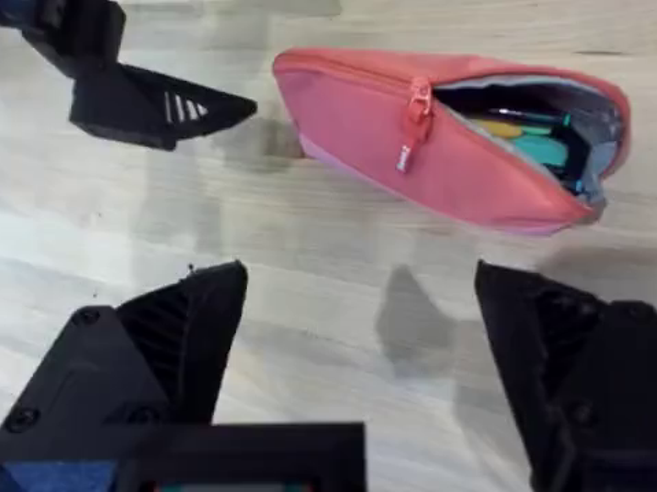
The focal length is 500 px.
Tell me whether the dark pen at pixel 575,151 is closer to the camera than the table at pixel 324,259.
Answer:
Yes
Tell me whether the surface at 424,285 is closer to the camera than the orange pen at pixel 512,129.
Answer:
No
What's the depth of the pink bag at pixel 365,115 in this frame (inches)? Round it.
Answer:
The pink bag at pixel 365,115 has a depth from the camera of 12in.
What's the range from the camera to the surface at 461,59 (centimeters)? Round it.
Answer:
From the viewpoint of this photo, the surface at 461,59 is 29cm away.
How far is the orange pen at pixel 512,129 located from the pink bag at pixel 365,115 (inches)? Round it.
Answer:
As the crow flies, the orange pen at pixel 512,129 to the pink bag at pixel 365,115 is 4in.
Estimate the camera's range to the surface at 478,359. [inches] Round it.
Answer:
The distance from the camera to the surface at 478,359 is 13in.
